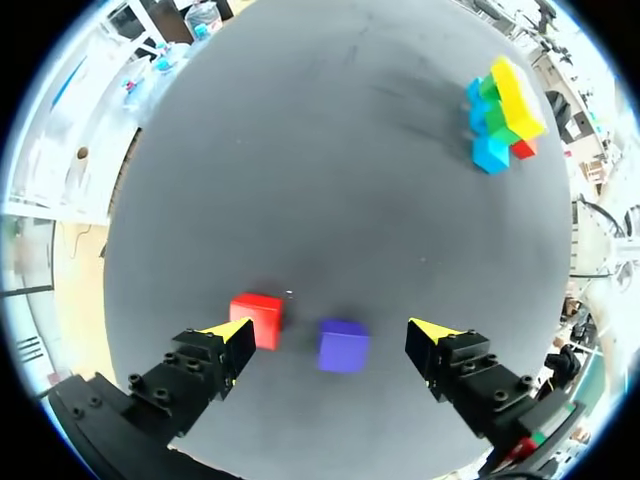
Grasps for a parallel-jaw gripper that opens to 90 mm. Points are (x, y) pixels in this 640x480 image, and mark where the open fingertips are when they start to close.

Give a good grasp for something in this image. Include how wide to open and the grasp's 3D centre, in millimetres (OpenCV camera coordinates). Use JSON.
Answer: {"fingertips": [[304, 336], [372, 343]], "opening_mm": 53, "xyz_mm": [7, 73, 148]}

